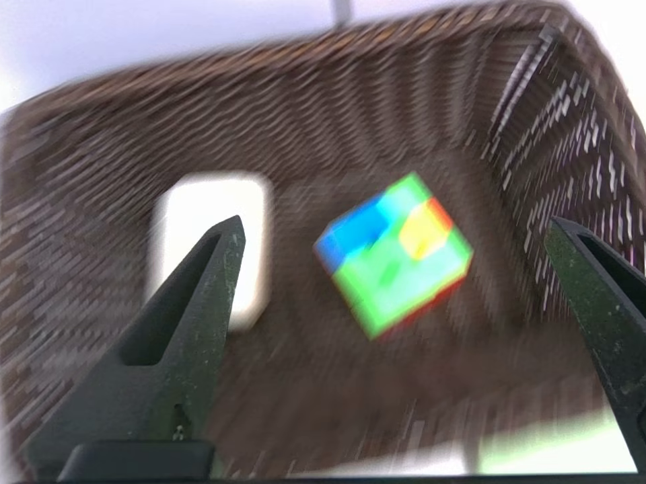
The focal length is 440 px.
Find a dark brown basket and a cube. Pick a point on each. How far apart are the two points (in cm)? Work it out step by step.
Dark brown basket: pixel (467, 95), depth ≈ 26.7 cm
Cube: pixel (392, 249), depth ≈ 26.2 cm
Difference across the image ≈ 10.6 cm
Depth difference = 26.7 - 26.2 = 0.5 cm
Distance = √(difference across the image² + depth difference²) = √(10.6² + 0.5²) = 10.6 cm
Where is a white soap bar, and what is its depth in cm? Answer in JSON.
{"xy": [210, 197], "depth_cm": 28.0}
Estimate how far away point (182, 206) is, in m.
0.277
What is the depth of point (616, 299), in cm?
9.1
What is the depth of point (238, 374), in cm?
26.7
